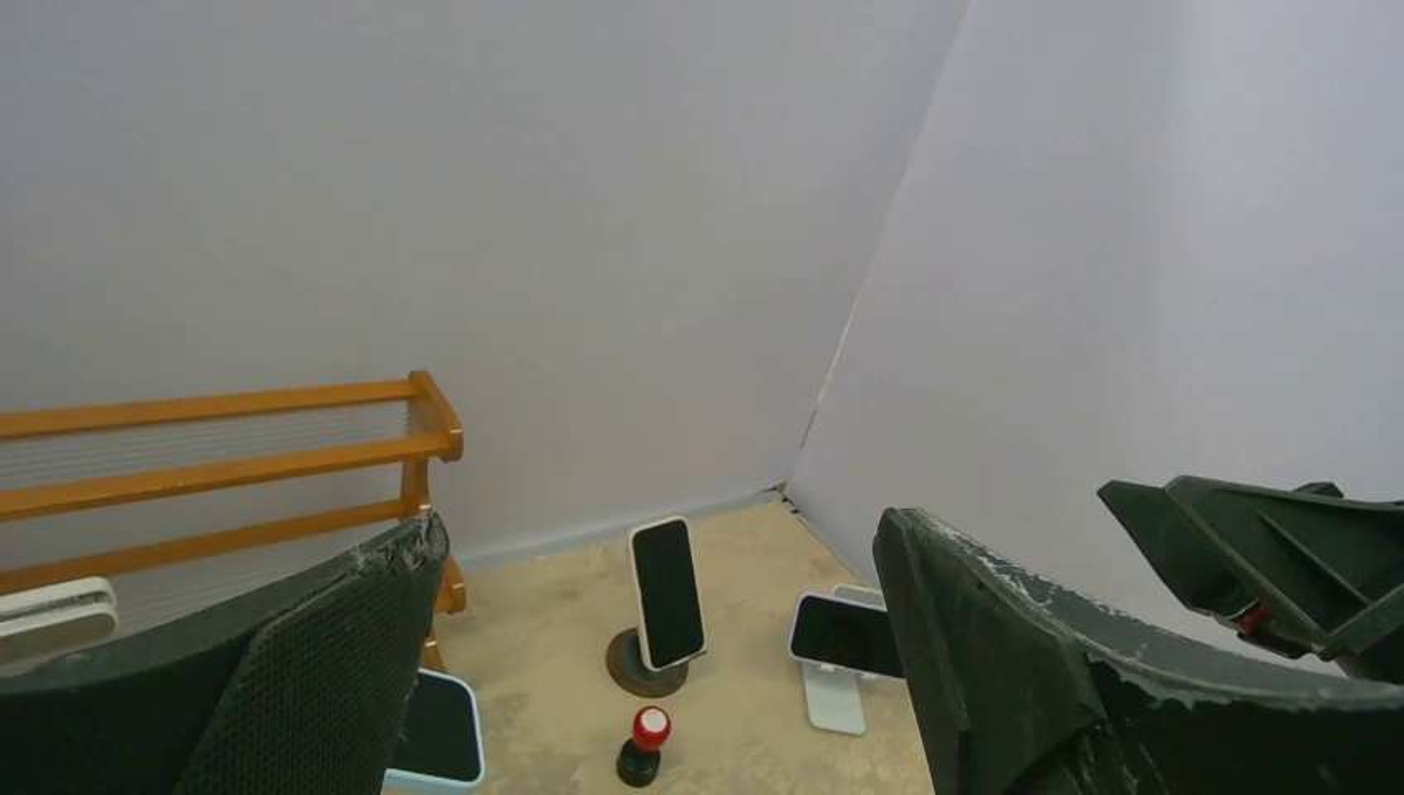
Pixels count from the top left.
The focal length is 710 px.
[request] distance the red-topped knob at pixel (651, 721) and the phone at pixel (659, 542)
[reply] The distance is about 170 millimeters.
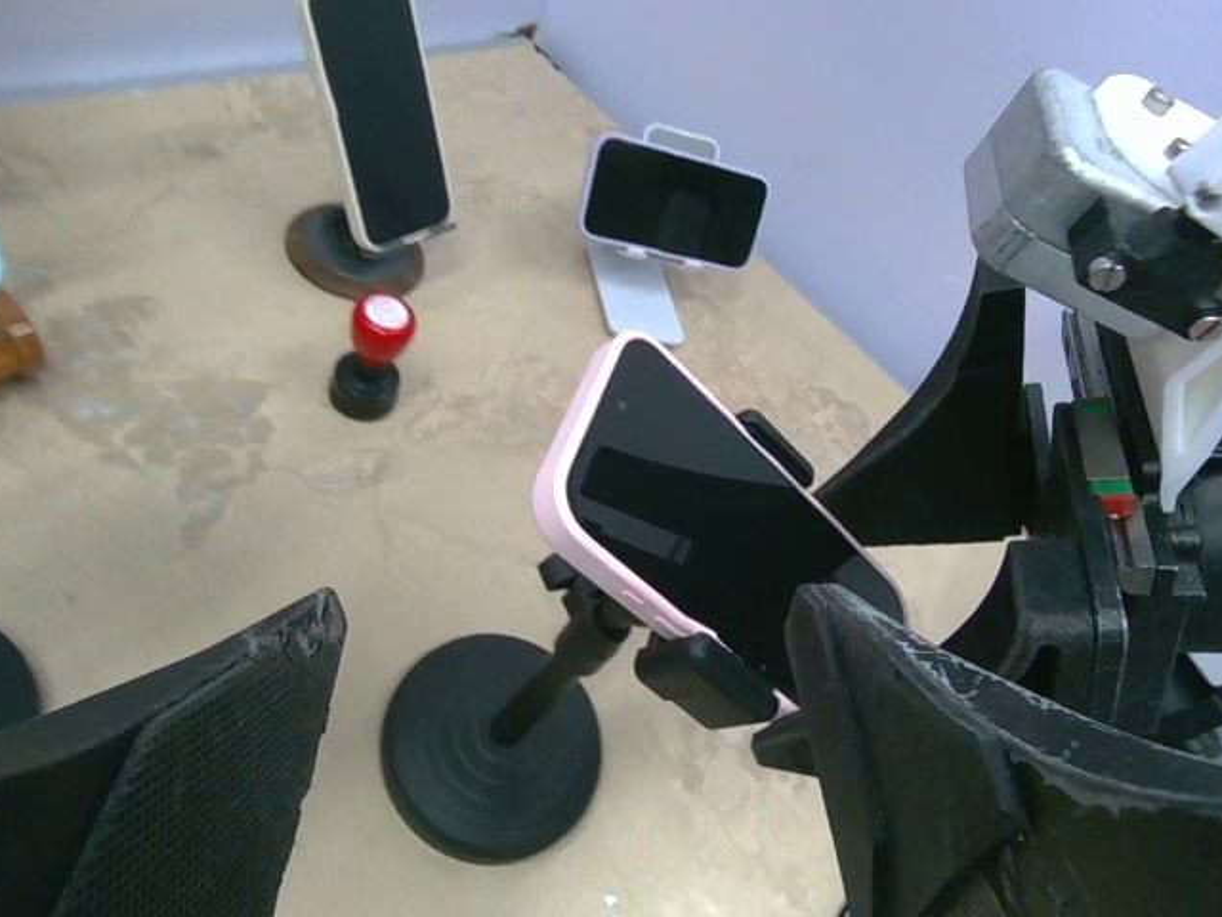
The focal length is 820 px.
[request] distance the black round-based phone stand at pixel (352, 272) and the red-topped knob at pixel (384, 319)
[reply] The distance is about 123 millimeters.
